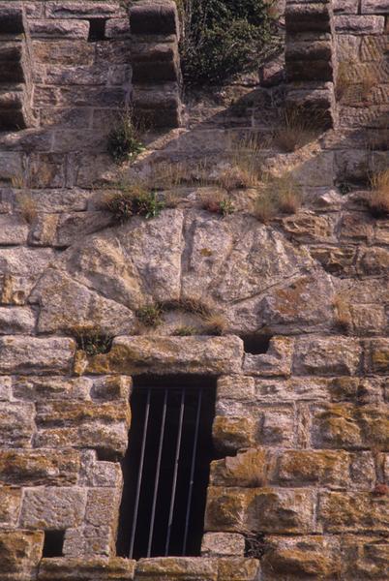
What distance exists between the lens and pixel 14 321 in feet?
61.3

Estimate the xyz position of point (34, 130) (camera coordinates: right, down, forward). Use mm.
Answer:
(-1042, -1042, 20719)

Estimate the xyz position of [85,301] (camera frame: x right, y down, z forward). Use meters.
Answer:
(-0.64, 0.07, 18.81)

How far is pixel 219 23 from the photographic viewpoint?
70.3 feet

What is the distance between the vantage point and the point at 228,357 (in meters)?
18.2

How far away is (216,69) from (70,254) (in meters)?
2.21

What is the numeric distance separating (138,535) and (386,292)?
7.29 feet

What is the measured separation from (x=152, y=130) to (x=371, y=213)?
71.1 inches

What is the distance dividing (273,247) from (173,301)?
81cm

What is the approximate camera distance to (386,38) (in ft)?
69.9

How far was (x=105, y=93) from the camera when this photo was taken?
20953 mm

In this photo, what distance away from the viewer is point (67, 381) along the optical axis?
59.3 feet

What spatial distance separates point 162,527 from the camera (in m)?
18.5

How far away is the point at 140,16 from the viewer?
20.5m

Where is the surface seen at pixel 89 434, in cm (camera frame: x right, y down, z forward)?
(-58, 79, 1753)

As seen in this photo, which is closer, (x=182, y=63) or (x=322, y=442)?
(x=322, y=442)

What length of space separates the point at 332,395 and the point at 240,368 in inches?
24.2

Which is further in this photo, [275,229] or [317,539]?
[275,229]

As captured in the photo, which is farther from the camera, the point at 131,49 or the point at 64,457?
the point at 131,49

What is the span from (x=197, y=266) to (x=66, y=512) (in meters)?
2.69

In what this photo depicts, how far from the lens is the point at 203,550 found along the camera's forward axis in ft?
54.0
